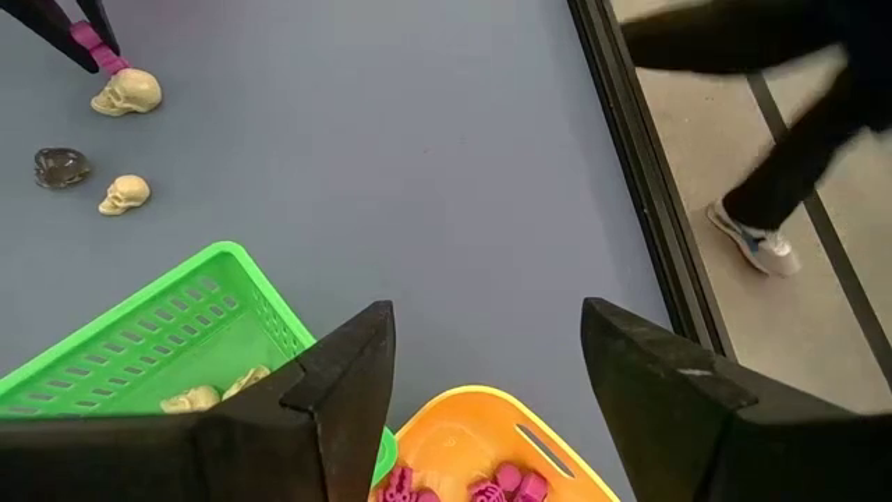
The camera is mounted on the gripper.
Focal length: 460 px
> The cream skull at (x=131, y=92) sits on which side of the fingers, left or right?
Left.
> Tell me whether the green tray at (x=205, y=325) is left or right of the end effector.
Left.
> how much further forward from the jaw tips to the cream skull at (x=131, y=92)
~157 mm.
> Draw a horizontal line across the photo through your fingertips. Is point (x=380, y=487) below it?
Yes.
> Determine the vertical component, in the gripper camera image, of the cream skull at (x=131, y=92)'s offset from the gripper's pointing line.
Up: 49 mm.
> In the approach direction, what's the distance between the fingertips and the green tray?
~89 mm.
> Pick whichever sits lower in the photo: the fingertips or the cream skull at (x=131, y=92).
The fingertips.
